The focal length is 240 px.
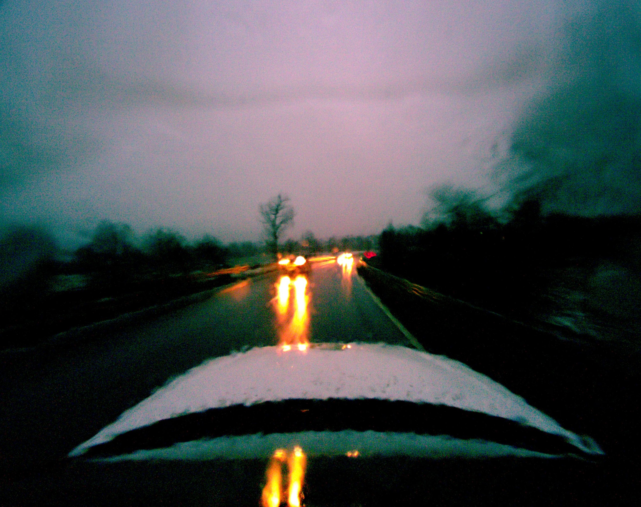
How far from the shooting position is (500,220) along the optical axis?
23.6ft

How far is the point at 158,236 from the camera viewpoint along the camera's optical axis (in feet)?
62.5

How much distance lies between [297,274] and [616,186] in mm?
17120

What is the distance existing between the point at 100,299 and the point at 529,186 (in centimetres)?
1161

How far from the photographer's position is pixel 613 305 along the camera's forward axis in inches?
217

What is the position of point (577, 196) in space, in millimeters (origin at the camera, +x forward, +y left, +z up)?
(5207, -5490, 1186)

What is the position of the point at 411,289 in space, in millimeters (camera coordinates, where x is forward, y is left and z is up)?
(6079, -2203, -933)

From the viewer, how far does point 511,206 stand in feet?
21.8

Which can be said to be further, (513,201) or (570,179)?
(513,201)

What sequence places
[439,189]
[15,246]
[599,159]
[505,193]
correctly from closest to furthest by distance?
[599,159]
[505,193]
[439,189]
[15,246]

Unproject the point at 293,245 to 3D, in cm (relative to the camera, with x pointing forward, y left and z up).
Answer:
(4944, 639, 130)

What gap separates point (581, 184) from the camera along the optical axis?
212 inches

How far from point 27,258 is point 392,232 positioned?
4995 cm

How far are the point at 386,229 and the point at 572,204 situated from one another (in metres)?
33.5

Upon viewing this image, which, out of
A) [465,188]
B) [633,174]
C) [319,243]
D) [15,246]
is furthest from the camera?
[319,243]

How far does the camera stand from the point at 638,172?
184 inches

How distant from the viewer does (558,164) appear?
5538 millimetres

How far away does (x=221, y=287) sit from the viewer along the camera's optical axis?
11.3m

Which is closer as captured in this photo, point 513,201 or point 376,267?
point 513,201

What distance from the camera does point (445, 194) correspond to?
38.0ft

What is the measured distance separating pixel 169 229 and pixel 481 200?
21.2 meters

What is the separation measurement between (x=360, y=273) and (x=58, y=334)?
1555 centimetres

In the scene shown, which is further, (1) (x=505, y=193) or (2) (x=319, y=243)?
(2) (x=319, y=243)
